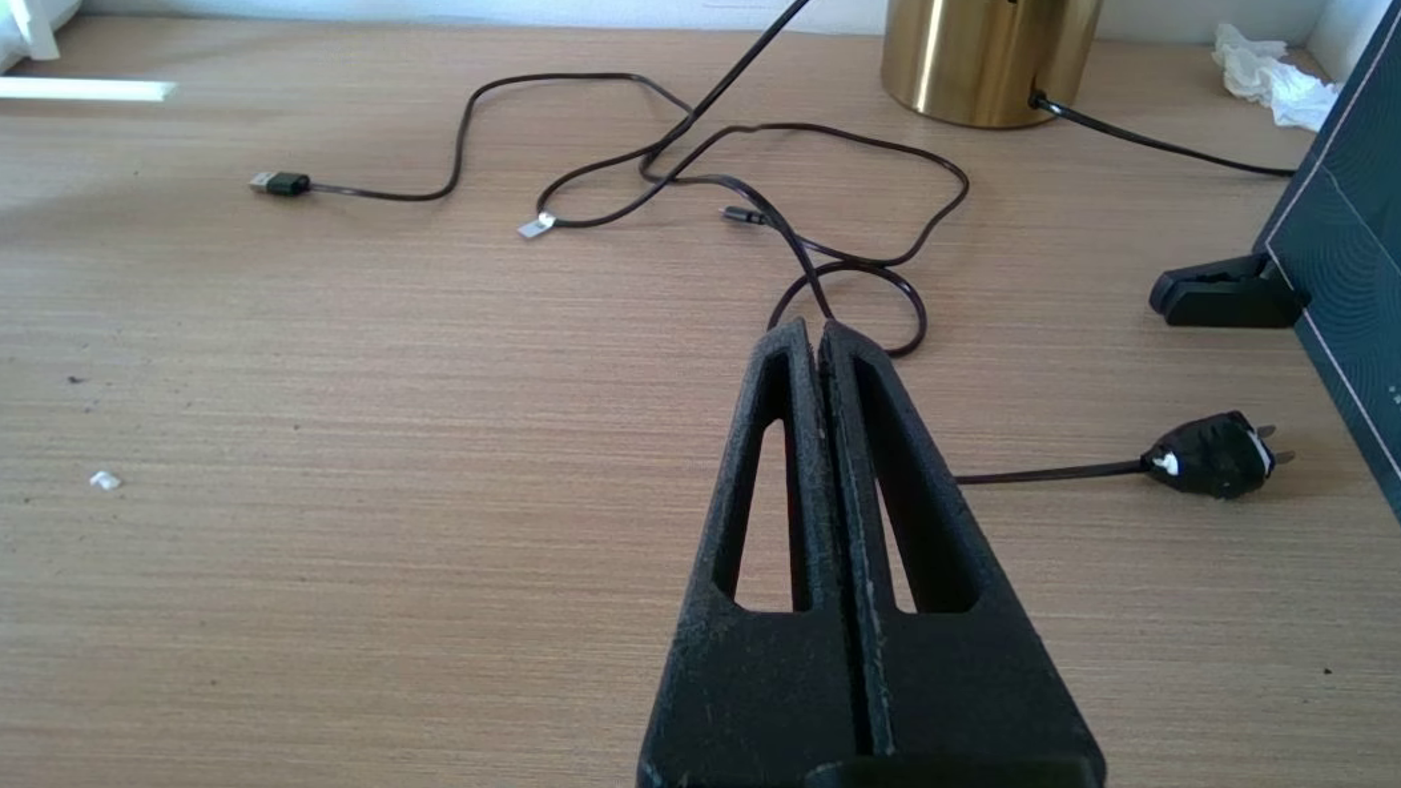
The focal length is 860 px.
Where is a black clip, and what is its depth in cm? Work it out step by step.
Pixel: (1234, 293)
Opposite edges: (1152, 290), (1296, 290)
Apparent size = 1296 - 1152 = 144 px
Physical size ≈ 7.1 cm
Distance from the camera = focal length * physical size / apparent size = 860 * 7.1 / 144 = 42.4 cm
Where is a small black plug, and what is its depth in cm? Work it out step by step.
Pixel: (1210, 457)
Opposite edges: (1157, 480), (1263, 440)
Apparent size = sqrt((1263 - 1157)^2 + (480 - 440)^2) = 113 px
Physical size ≈ 4.7 cm
Distance from the camera = focal length * physical size / apparent size = 860 * 4.7 / 113 = 35.8 cm
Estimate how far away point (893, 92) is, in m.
0.54
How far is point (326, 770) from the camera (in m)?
0.26
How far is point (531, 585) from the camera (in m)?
0.30
